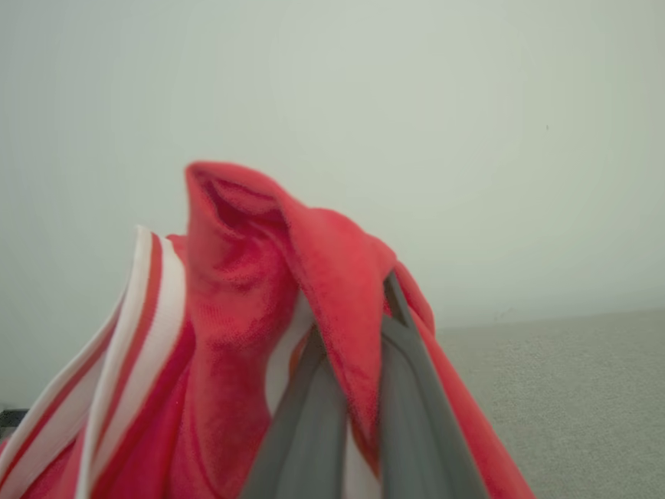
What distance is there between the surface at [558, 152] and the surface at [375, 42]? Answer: Approx. 361 millimetres
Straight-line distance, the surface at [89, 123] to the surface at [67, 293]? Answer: Approx. 345 millimetres
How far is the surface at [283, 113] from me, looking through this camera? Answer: Approx. 661 millimetres
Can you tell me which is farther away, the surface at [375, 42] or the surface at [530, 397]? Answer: The surface at [375, 42]
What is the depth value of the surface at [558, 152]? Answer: Approx. 660 millimetres
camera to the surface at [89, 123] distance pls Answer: Approx. 678 millimetres
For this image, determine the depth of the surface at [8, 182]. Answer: Approx. 715 millimetres
